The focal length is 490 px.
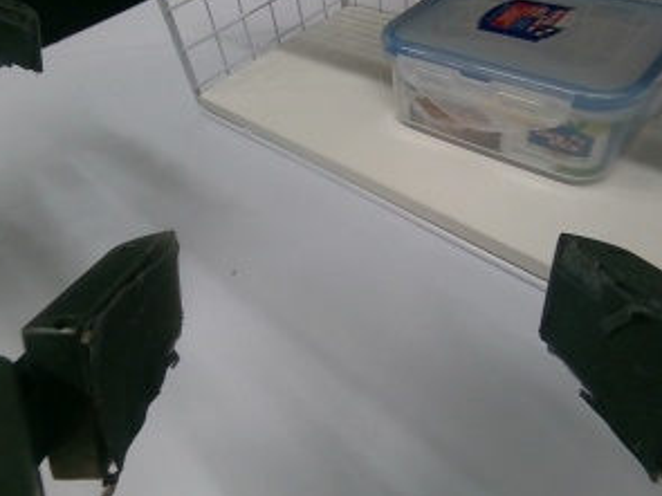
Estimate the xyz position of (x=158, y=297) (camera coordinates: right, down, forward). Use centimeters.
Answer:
(-2.9, 0.8, 8.0)

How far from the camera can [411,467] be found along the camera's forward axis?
0.166 meters

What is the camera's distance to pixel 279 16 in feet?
1.376

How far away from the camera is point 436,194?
0.234 metres

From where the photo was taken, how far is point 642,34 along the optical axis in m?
0.205

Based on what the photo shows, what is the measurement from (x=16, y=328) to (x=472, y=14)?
26.8 centimetres

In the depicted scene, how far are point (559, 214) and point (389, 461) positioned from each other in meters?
0.127

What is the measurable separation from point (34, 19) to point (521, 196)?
0.217 m

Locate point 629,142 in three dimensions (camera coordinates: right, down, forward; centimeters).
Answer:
(13.3, -4.7, 22.1)

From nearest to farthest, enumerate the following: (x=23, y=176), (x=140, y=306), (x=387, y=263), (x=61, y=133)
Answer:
(x=140, y=306) < (x=387, y=263) < (x=23, y=176) < (x=61, y=133)

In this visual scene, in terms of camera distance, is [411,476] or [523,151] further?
[523,151]

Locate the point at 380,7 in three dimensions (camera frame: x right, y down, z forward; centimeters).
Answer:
(3.8, -18.7, 37.6)

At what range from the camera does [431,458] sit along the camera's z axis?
0.167 metres

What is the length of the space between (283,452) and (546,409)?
9.4cm

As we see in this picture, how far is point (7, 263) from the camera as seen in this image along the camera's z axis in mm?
259

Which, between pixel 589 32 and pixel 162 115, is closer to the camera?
pixel 589 32

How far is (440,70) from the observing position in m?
0.222

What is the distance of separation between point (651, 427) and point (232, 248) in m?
0.201

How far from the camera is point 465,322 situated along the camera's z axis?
7.91 inches

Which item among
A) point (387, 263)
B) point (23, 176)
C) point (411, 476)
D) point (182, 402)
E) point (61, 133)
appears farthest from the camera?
point (61, 133)

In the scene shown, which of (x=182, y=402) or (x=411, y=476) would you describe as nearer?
(x=411, y=476)

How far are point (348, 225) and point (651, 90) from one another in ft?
0.446

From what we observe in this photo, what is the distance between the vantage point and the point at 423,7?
254 mm
